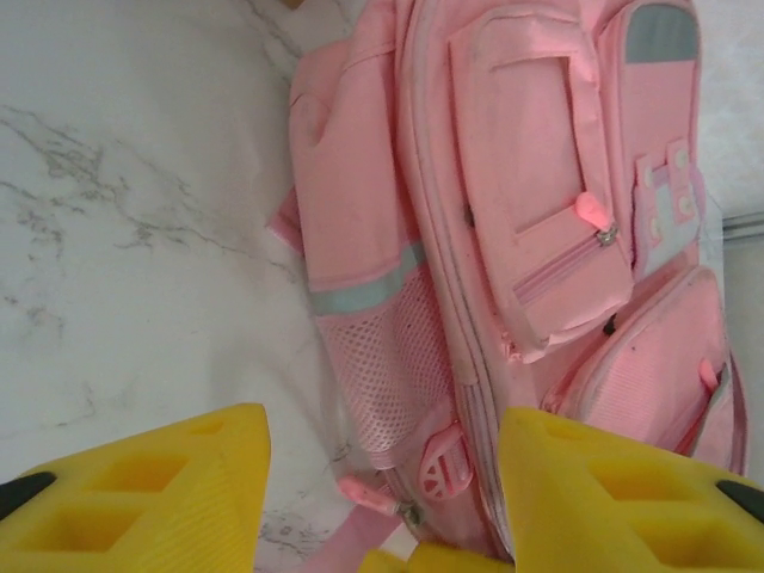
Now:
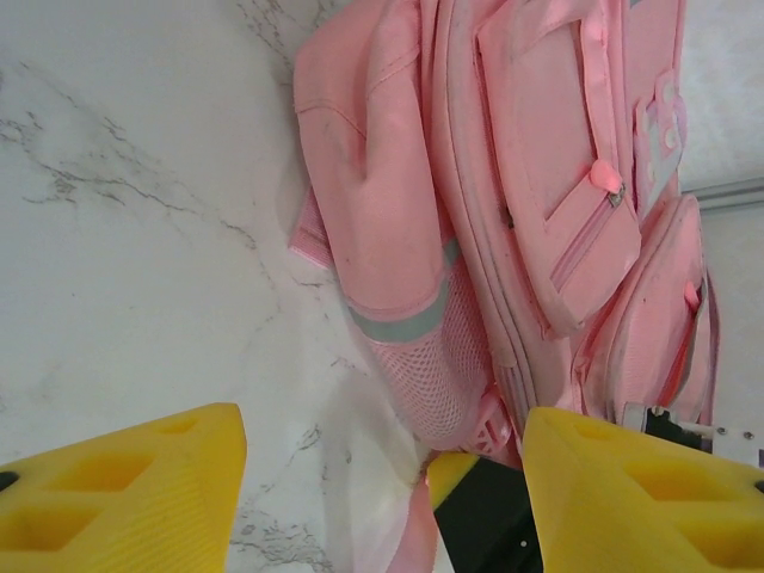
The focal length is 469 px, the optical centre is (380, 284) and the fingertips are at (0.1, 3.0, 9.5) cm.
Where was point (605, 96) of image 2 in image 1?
[597, 136]
